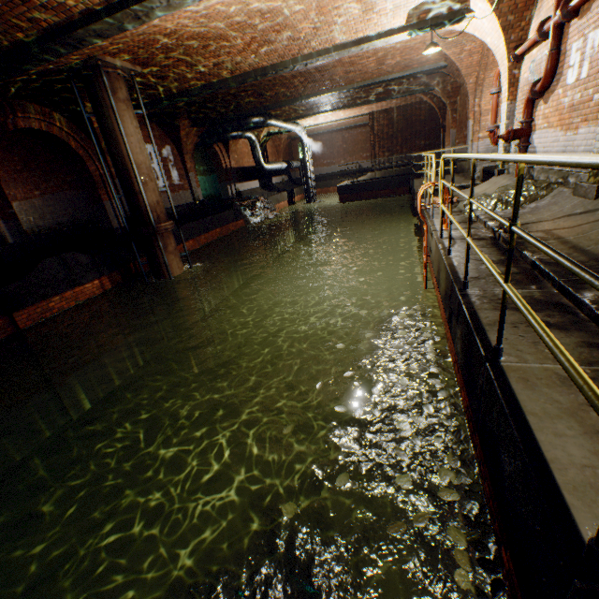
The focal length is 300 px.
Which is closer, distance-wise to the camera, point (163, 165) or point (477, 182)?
point (477, 182)

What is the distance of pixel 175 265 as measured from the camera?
1006cm

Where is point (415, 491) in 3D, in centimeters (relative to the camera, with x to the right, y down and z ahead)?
(224, 373, 581)

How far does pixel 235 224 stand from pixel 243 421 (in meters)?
11.8

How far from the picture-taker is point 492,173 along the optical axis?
879cm

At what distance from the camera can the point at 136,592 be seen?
18.4ft

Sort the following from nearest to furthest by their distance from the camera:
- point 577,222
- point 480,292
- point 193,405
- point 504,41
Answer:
point 480,292
point 577,222
point 504,41
point 193,405

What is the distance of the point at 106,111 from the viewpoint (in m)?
8.12

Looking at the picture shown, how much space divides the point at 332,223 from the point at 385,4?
2607 centimetres

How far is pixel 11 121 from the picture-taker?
30.6ft

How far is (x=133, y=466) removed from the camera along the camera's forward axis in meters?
7.99

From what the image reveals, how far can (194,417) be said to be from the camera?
31.1ft

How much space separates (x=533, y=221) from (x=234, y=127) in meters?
16.5

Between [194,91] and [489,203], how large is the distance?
9729 millimetres

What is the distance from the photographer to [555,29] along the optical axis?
18.0 ft

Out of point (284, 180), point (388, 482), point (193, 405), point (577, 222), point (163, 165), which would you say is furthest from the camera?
point (284, 180)

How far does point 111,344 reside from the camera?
9945mm

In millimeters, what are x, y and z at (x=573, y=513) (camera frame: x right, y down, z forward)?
(1105, 863, 1209)

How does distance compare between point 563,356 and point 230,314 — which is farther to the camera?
point 230,314

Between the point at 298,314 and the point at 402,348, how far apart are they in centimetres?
652

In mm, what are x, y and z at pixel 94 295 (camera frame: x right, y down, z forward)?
(-6447, -132, 9398)

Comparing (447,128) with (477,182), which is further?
(447,128)

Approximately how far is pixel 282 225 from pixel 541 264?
22089mm
